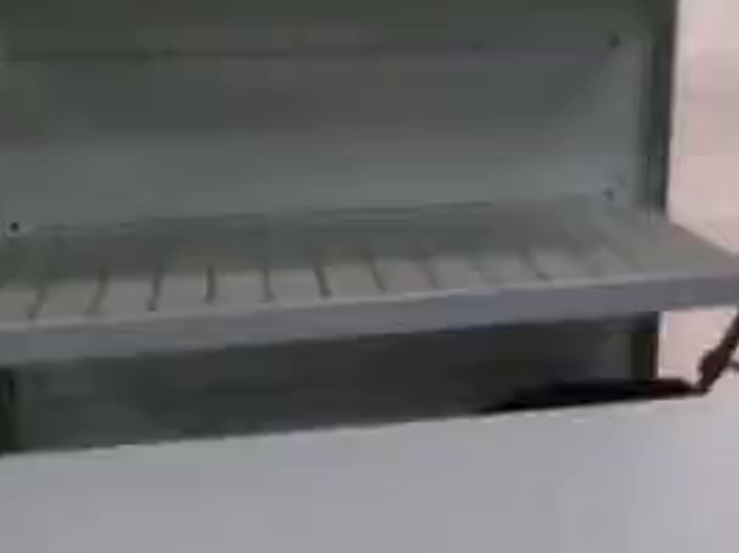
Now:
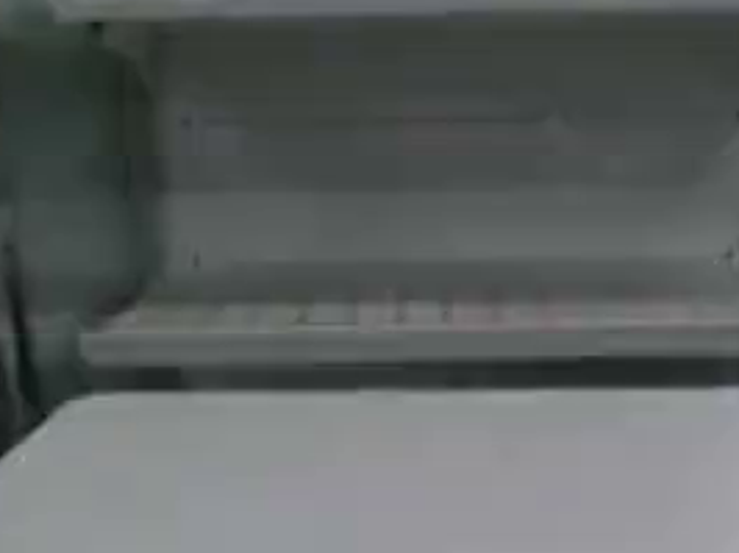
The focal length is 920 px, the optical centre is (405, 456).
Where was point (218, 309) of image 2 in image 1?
[47, 288]
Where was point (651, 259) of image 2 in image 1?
[528, 202]
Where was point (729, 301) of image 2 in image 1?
[623, 251]
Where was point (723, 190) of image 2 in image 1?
[600, 124]
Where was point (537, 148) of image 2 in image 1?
[401, 81]
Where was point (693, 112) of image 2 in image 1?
[566, 38]
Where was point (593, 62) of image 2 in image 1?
out of view
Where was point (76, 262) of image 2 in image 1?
out of view
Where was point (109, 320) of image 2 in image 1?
out of view
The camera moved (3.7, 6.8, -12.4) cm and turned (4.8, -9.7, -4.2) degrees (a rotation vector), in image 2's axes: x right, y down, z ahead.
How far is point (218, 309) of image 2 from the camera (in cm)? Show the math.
In image 1: (47, 288)
Lens distortion: small
With the camera's turn undone = (47, 288) rotated by (-4.8, 9.7, 4.2) degrees = (229, 354)
Shift in y = 354 − 309 = 45 px
Pixels from centre = 354 − 456 = -102 px
Depth = (focal length × move down − pixels from centre × move ahead) ÷ shift = (920 × 6.8 − (-102) × (-12.4)) ÷ 45 = (6256 − 1264.8) ÷ 45 = 4991.2 ÷ 45 = 110.9 cm
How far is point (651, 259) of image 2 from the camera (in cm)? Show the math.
In image 1: (528, 202)
Lens distortion: small
With the camera's turn undone = (528, 202) rotated by (-4.8, 9.7, 4.2) degrees = (704, 291)
Shift in x = 704 − 651 = 53 px
Pixels from centre = 704 − 405 = 299 px
Depth = (focal length × move right − pixels from centre × move ahead) ÷ shift = (920 × 3.7 − 299 × (-12.4)) ÷ 53 = (3404 − (-3707.6)) ÷ 53 = 7111.6 ÷ 53 = 134.2 cm
